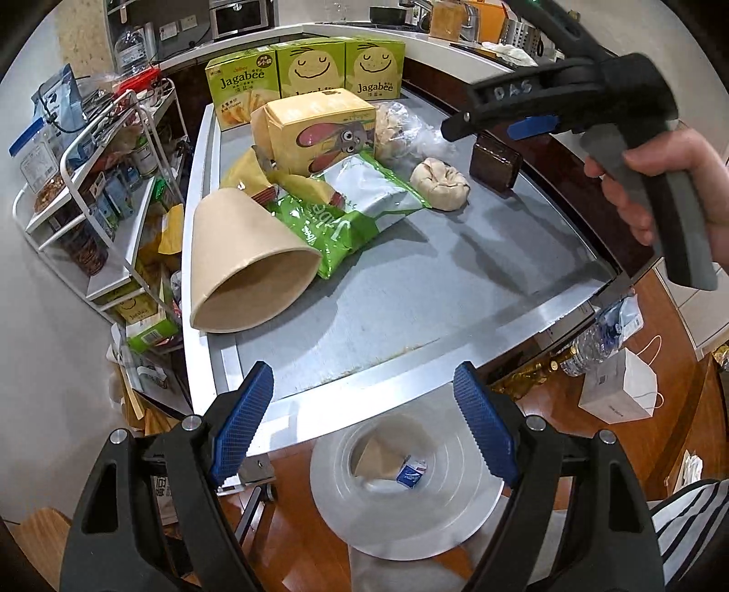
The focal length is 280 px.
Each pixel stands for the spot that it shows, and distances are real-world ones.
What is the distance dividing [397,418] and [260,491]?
0.458m

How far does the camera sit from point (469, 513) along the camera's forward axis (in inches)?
11.90

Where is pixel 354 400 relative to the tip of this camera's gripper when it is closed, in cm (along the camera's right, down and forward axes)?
(-0.4, 2.2, 1.7)

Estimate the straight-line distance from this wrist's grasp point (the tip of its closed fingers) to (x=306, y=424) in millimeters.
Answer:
47

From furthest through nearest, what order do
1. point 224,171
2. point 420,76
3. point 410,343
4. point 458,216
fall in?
point 420,76 > point 224,171 > point 458,216 > point 410,343

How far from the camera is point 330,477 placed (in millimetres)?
356

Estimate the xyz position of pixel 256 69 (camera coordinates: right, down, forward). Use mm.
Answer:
(-148, -321, 275)

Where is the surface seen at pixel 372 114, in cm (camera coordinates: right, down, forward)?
(0.9, -16.0, 20.8)

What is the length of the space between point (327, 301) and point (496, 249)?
5.84 inches

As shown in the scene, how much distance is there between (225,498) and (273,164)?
0.920 meters

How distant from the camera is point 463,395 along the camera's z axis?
3.90 inches

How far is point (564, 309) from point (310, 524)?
854 millimetres

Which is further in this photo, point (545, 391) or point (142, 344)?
point (545, 391)

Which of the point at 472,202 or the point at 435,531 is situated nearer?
the point at 472,202

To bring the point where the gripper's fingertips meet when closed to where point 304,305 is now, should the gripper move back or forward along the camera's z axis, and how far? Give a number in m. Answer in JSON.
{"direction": "forward", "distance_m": 0.056}

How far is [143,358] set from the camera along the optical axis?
59.0 cm

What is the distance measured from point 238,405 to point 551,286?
239 millimetres

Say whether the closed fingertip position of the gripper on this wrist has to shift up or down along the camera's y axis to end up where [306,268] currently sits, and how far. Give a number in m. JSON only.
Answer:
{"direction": "up", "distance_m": 0.053}

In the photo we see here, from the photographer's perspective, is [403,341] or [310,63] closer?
[403,341]

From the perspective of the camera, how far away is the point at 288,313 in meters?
0.183

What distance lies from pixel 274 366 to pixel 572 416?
115.3 cm

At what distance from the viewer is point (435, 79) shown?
1.105 feet

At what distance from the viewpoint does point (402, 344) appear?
0.173 meters

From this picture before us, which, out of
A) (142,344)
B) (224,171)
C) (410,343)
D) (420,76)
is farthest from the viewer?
(142,344)

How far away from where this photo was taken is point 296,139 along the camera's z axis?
198 mm

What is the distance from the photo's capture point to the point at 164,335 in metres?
0.621

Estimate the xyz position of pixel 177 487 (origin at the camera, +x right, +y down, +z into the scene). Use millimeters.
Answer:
(-45, 46, 45)
